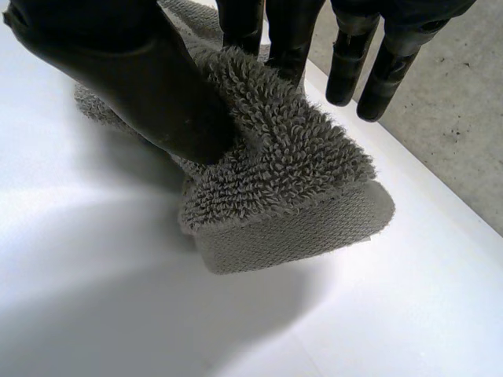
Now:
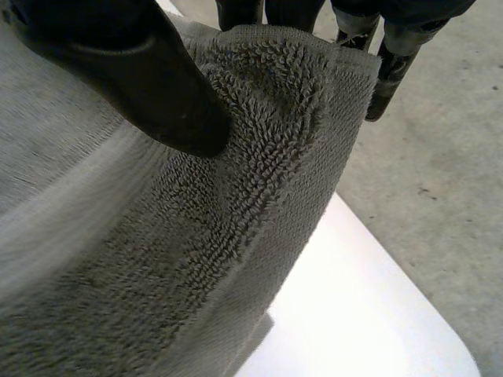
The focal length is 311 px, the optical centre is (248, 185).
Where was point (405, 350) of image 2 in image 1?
out of view
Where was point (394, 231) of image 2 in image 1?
out of view
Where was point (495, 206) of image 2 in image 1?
out of view
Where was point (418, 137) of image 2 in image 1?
out of view
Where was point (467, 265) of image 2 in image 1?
out of view
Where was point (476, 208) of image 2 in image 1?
out of view
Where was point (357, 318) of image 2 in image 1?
out of view
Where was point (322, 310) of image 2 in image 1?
out of view
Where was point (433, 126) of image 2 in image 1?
out of view
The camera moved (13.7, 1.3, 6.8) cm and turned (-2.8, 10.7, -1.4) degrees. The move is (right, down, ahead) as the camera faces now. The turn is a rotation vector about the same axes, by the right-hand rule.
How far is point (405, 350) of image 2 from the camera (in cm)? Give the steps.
In image 1: out of view, so can't triangulate
Estimated depth ≈ 37.1 cm
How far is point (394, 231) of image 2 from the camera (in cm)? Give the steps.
In image 1: out of view, so can't triangulate
Estimated depth ≈ 50.1 cm
